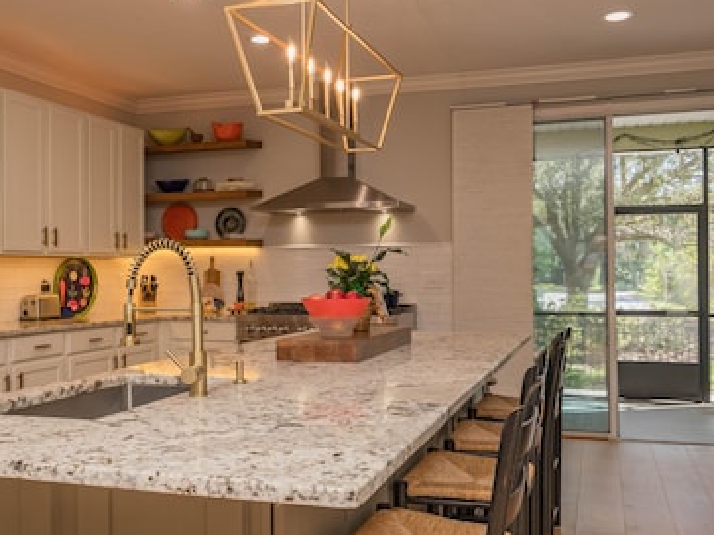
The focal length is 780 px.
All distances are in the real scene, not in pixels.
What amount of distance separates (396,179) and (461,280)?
881 mm

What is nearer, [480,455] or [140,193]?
[480,455]

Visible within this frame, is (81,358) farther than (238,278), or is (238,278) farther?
(238,278)

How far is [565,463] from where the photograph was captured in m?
4.85

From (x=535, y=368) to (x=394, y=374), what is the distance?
48cm

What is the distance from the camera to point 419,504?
2367mm

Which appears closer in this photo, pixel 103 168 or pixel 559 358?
pixel 559 358

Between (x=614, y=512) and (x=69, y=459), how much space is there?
3.22 metres

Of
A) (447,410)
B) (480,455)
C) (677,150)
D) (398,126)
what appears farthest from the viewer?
(677,150)

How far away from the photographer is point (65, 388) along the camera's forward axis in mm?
2121

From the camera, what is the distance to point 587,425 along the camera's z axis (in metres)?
5.56

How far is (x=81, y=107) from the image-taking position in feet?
19.0

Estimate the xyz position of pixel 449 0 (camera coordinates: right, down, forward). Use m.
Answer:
(0.48, -1.37, 4.05)

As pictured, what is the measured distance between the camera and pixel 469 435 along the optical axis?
9.27 ft

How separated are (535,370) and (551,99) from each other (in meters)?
3.75

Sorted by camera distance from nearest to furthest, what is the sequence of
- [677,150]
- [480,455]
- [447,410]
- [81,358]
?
1. [447,410]
2. [480,455]
3. [81,358]
4. [677,150]

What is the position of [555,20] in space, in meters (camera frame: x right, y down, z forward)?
(1.11, -1.38, 4.42)

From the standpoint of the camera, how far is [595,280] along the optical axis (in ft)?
18.1

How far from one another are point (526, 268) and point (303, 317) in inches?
62.2

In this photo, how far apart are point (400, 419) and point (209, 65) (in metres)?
4.11

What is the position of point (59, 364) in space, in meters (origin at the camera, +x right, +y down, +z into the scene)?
(-1.79, 0.59, 4.69)

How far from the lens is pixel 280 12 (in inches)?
167

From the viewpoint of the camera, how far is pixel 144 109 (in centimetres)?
636
